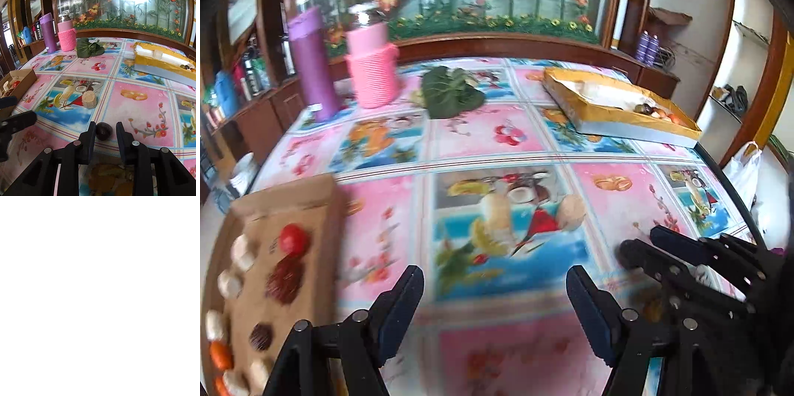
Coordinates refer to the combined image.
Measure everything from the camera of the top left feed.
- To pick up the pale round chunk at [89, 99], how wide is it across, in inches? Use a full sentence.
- The pale round chunk at [89, 99] is approximately 1.0 in in width.
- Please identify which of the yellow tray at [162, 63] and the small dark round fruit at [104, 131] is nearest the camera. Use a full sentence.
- Comparing the yellow tray at [162, 63] with the small dark round fruit at [104, 131], the nearer to the camera is the small dark round fruit.
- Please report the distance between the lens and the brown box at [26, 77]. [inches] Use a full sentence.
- The z-distance from the camera to the brown box at [26, 77] is 8.0 in.
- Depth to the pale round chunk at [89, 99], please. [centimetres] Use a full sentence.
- Seen from the camera, the pale round chunk at [89, 99] lies at a depth of 15.7 cm.
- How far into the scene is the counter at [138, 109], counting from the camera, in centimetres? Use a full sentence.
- The estimated depth of the counter at [138, 109] from the camera is 16.5 cm.
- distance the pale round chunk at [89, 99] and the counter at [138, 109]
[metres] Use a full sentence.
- The counter at [138, 109] lies at a distance from the pale round chunk at [89, 99] of about 0.087 m.
